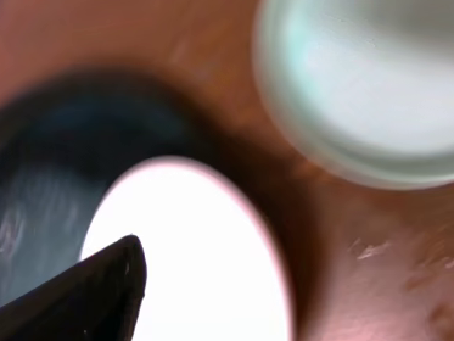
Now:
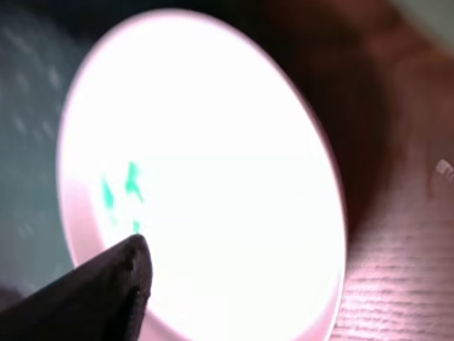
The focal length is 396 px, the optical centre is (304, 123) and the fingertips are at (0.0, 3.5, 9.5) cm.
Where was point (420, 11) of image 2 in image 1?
[317, 147]
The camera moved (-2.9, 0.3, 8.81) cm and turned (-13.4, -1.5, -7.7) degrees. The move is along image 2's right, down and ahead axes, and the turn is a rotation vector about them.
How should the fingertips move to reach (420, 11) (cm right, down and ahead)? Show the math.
Match in image 1: (317, 147)
Lens distortion: small
Without the rotation = (317, 147) rotated by (13.4, 1.5, 7.7) degrees = (331, 56)
Shift in x = 331 - 420 = -89 px
Pixels from centre = 331 - 304 = 27 px
Depth = (focal length * move right - pixels from centre * move ahead) / shift = (396 * (-2.9) - 27 * 8.81) / (-89) = (-1148.4 - 237.87) / (-89) = -1386.27 / (-89) = 15.6 cm
Right of the camera = (x - centre x) * depth / focal length = (420 - 304) * 15.6 / 396 = 4.6 cm
Down from the camera = (y - centre y) * depth / focal length = (11 - 123) * 15.6 / 396 = -4.4 cm
Offset = (right, down, depth) - fingertips = (4.6, -4.4, 15.6) - (0.0, 3.5, 9.5) = (4.6, -7.9, 6.1) cm
Between the fingers? no
